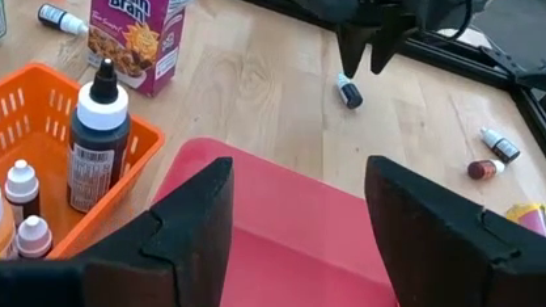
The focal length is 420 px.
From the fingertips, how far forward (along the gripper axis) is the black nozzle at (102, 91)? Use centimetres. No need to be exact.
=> 12
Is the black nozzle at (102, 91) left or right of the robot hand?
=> left
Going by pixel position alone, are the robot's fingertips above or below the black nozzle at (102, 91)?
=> below
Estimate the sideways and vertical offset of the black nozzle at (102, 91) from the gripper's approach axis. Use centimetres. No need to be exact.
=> left 10, down 2
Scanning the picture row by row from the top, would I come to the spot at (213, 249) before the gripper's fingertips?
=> no
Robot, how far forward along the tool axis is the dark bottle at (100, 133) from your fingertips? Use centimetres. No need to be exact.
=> 12
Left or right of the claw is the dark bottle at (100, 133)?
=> left
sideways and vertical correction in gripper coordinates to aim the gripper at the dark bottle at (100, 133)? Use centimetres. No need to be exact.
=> left 10, down 5
